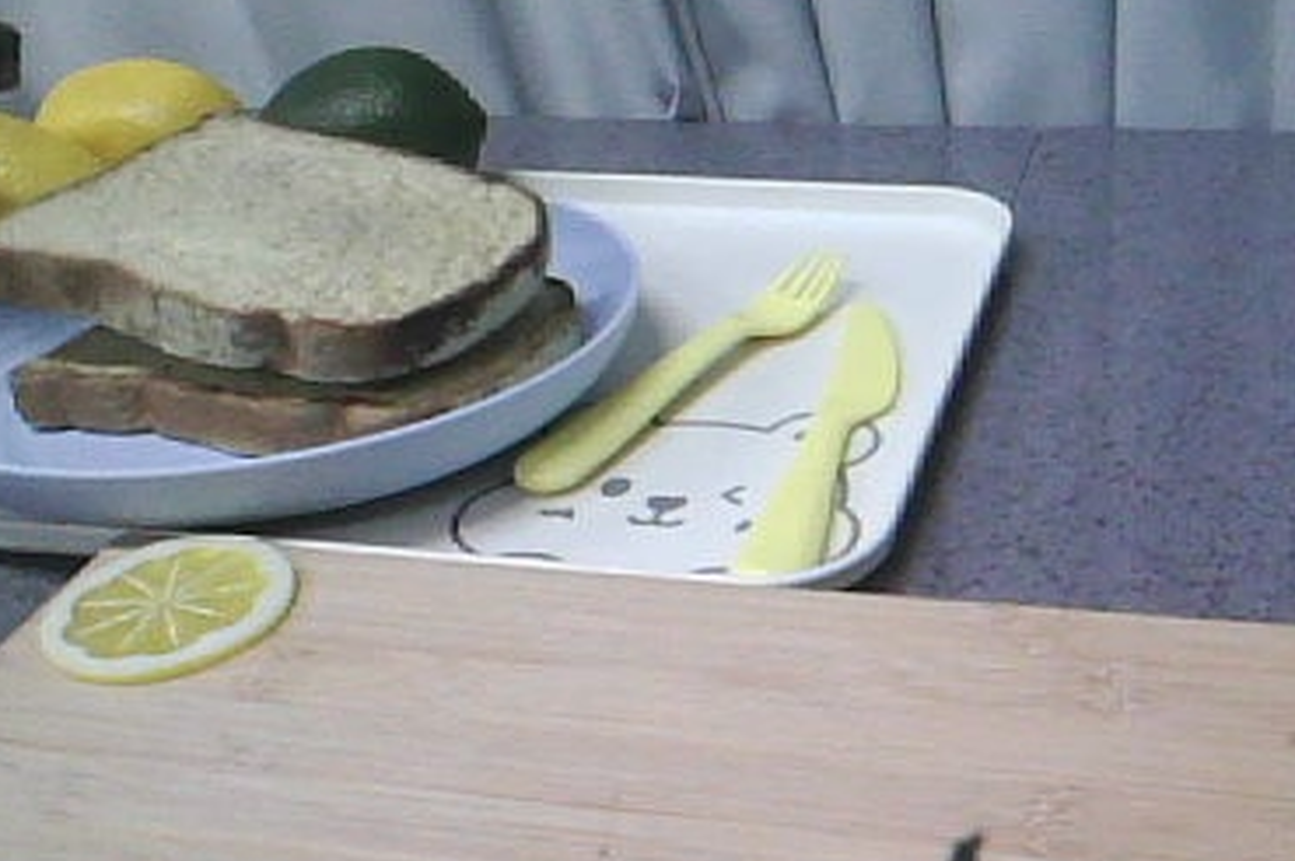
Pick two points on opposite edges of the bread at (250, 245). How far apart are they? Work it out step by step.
Real span ≈ 13.9 cm
Edges: (48, 198), (518, 308)
Span in the image = √((518 − 48)² + (308 − 198)²) = 483 px
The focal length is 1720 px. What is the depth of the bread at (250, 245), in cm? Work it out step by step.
Distance = focal length × real span ÷ span in the image = 1720 × 13.9 ÷ 483 = 49.5 cm
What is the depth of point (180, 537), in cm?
45.4
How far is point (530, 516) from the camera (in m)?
0.481
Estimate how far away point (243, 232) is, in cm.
48.6
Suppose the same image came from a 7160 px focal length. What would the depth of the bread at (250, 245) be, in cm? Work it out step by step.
Distance = focal length × real span ÷ span in the image = 7160 × 13.9 ÷ 483 = 206.1 cm
